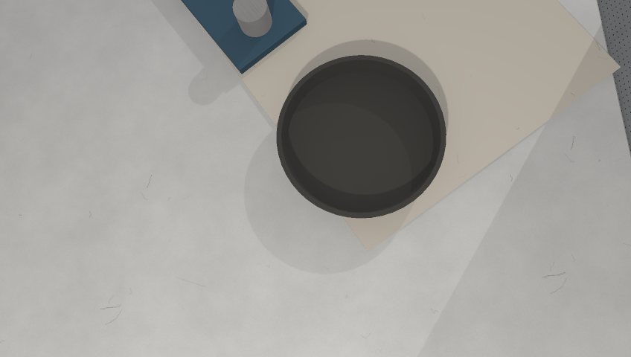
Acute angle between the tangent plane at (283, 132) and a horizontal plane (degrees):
80 deg
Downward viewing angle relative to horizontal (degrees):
79 deg
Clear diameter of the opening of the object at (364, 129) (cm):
11 cm
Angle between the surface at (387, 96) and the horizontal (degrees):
0 deg
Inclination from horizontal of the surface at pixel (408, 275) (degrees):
0 deg
